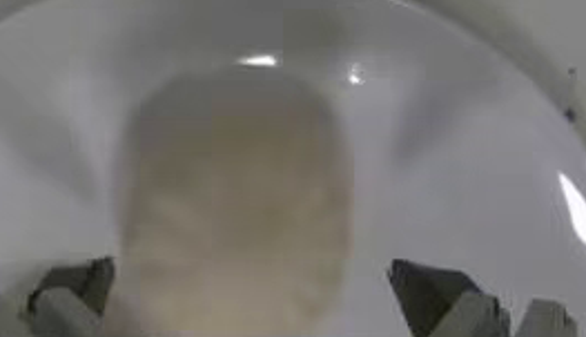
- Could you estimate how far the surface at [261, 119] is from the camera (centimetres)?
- roughly 25.1 centimetres
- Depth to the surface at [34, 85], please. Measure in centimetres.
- roughly 22.9 centimetres
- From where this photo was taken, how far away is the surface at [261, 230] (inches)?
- roughly 10.2 inches
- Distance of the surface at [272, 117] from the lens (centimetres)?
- roughly 25.2 centimetres
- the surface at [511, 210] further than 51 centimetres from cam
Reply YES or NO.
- NO
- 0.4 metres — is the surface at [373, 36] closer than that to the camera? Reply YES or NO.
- YES
